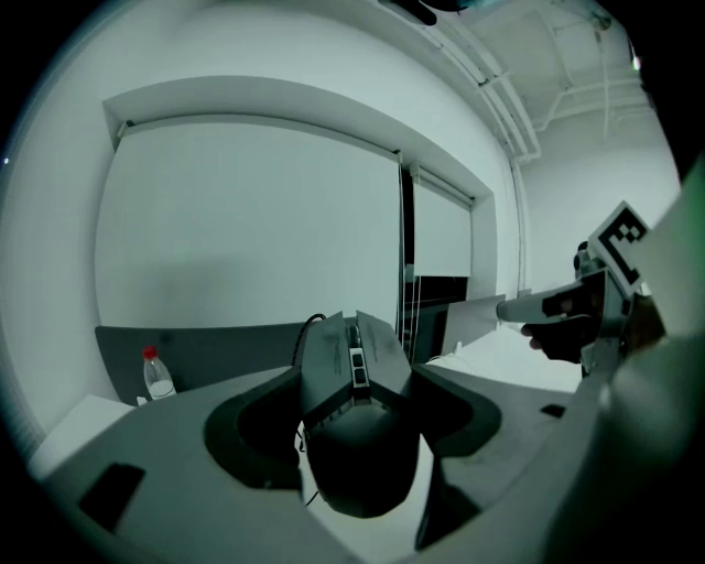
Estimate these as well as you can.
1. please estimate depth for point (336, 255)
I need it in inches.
23.5in
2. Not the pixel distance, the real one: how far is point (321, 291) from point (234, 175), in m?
0.497m
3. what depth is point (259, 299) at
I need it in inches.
19.2in
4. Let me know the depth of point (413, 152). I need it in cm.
70.6cm
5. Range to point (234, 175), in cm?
41.1cm
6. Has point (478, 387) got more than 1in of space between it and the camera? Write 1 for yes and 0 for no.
1
